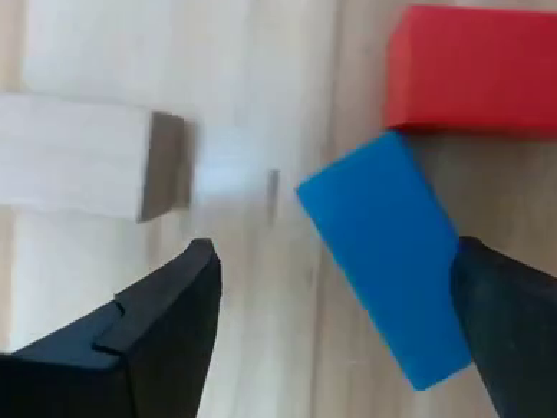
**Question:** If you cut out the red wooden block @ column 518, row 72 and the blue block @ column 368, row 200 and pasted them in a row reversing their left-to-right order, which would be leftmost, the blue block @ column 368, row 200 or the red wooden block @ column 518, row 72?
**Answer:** the red wooden block

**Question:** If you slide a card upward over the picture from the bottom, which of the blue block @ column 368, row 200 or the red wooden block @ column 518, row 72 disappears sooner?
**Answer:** the blue block

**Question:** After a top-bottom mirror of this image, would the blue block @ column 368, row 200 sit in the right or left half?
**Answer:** right

